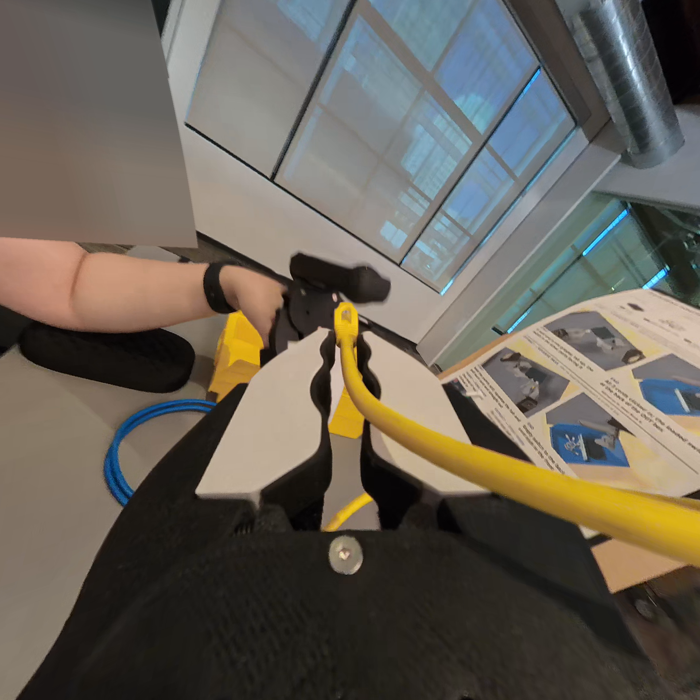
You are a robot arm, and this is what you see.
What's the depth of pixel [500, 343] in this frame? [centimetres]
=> 51.9
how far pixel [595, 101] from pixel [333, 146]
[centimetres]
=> 248.9
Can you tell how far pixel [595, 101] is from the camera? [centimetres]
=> 273.6
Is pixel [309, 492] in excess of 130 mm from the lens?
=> No
